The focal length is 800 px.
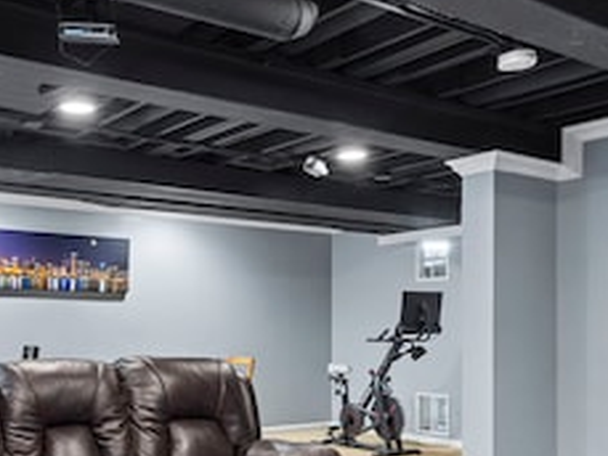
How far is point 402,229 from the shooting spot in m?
9.35

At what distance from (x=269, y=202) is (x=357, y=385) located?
345 centimetres

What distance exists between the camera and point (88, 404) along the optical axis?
3.74m

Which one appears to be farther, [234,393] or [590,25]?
[234,393]

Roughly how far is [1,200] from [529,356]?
483 cm

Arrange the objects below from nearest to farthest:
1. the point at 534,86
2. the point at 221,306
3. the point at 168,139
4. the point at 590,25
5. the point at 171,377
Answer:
the point at 590,25 → the point at 171,377 → the point at 534,86 → the point at 168,139 → the point at 221,306

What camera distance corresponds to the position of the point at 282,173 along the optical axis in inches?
286

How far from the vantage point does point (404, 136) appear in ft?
16.0

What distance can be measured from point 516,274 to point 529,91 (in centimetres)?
119

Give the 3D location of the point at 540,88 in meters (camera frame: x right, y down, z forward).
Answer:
(1.28, -0.75, 4.86)

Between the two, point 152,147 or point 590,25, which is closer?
point 590,25

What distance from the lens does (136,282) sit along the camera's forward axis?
27.7 ft

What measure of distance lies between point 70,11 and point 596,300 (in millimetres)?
3786

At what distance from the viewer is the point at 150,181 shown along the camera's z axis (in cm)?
627

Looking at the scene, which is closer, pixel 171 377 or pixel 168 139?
pixel 171 377

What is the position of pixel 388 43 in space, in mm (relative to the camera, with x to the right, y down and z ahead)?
(374, -861, 4050)

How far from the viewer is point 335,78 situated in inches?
174

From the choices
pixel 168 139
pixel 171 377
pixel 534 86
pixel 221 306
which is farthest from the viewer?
pixel 221 306

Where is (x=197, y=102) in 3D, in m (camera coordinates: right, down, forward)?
(-0.53, -0.60, 3.94)

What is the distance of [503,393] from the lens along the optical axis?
523 centimetres

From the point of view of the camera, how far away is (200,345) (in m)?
8.97

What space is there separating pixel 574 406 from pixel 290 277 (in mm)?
4901

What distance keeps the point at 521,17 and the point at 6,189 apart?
528cm
